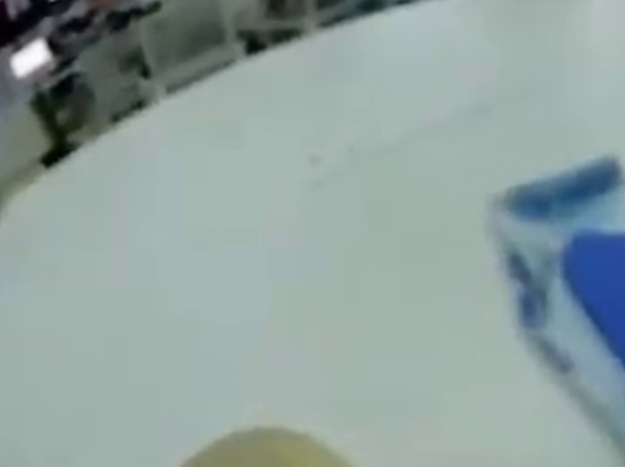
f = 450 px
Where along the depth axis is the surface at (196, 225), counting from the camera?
About 15.5 inches
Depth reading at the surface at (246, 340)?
About 10.4 inches
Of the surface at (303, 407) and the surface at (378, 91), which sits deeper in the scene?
The surface at (378, 91)
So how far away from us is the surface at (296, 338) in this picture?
About 9.9 inches
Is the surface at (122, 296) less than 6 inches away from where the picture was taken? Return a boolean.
False
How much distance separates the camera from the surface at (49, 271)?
About 17.3 inches
